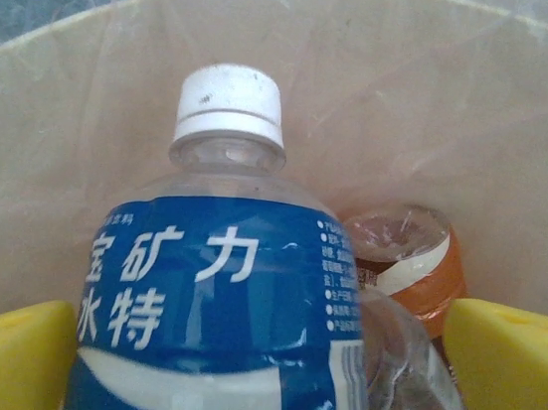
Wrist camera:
Would a small leftward shift of the gripper, as seen by the wrist camera, take it away from or toward the orange bottle at (414, 265)?
away from
With a depth crop keeping only points farther than some threshold, which of the blue bottle at (220, 284) or the orange bottle at (414, 265) could be kept while the other is removed?
the orange bottle
Which direction, right or left, do you sweep the orange bottle at (414, 265) to get it farther from the gripper, as the camera sees it?
right
